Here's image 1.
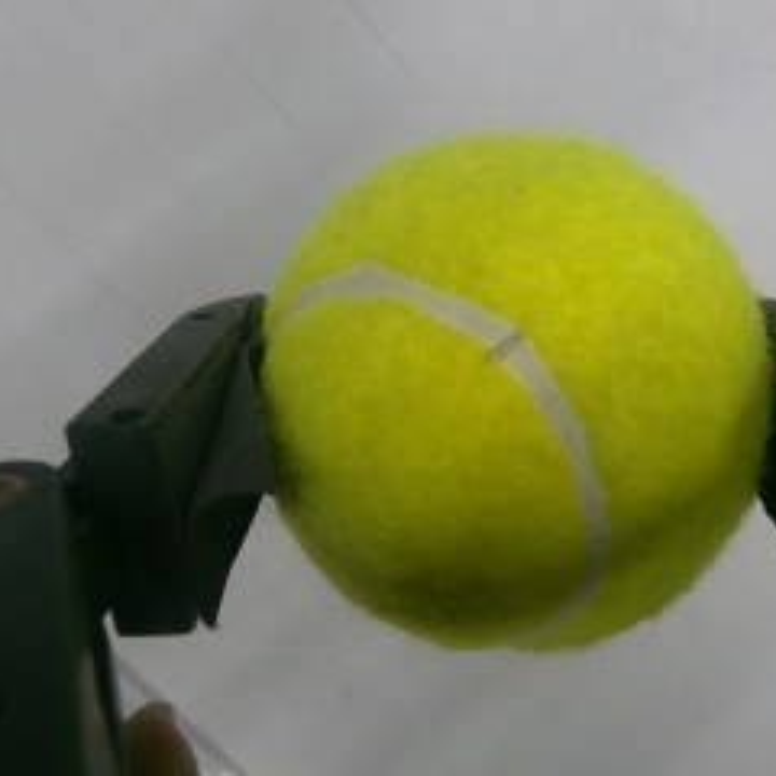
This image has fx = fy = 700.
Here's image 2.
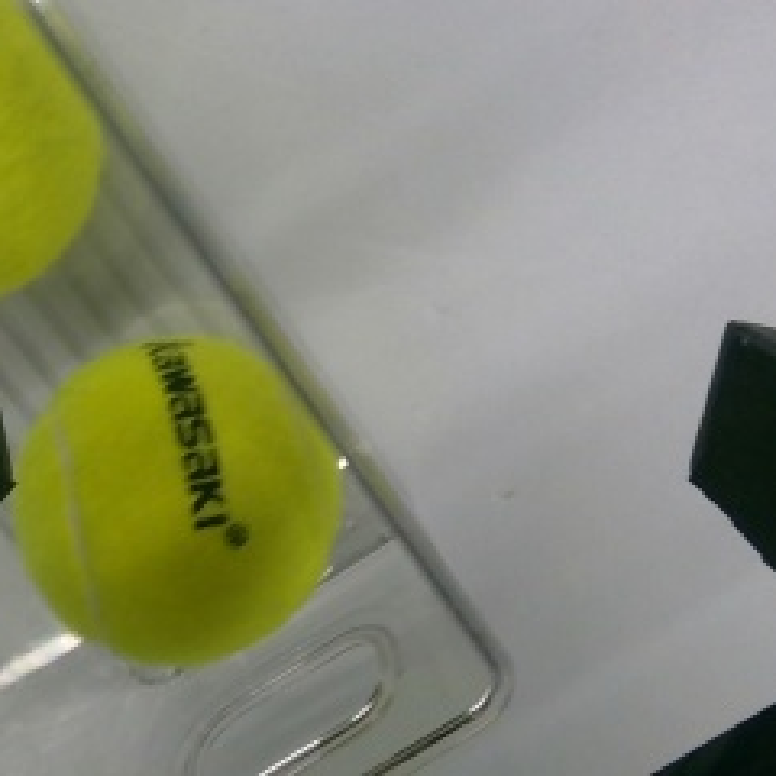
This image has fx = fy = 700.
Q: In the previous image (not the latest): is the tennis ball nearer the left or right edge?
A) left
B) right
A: B
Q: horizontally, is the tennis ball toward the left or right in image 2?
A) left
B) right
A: A
